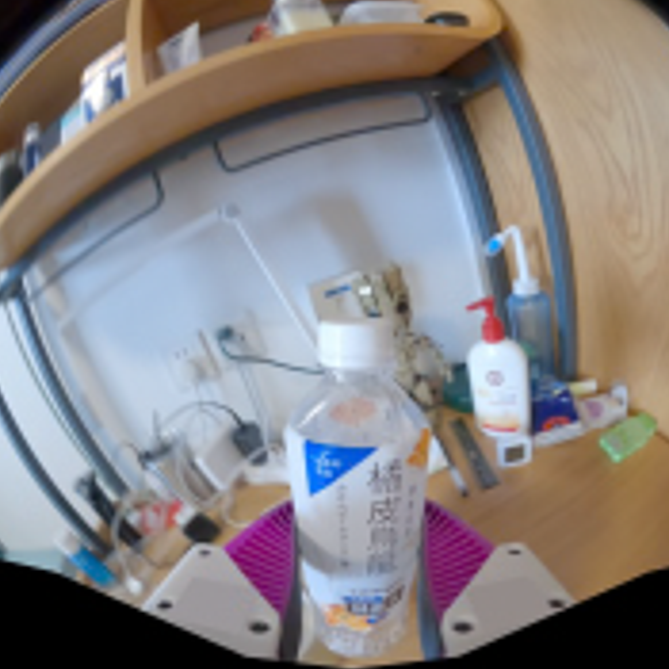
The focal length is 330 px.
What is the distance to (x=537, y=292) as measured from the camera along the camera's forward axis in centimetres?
40.5

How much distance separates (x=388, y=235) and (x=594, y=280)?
1.092 feet

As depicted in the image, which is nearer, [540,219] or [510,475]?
[510,475]

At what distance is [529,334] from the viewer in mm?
426

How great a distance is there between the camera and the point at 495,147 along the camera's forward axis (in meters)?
0.421

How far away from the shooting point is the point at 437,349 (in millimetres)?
441

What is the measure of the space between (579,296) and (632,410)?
0.182 metres

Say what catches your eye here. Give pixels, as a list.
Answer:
- capped water bottle (361, 475)

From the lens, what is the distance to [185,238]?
47.7 centimetres

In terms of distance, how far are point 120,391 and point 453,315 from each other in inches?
24.95

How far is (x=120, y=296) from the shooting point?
0.477 meters

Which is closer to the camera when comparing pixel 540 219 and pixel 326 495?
pixel 326 495

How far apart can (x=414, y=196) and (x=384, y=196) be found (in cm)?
5.5

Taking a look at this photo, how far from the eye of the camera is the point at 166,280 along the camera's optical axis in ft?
1.599

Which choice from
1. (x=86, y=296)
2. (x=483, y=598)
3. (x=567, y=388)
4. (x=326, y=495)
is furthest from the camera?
(x=86, y=296)

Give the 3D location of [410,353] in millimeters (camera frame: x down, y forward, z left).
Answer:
(25, 438, -102)

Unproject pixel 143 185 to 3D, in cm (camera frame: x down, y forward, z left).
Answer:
(-25.0, 43.7, 31.3)

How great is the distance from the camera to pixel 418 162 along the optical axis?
20.13 inches
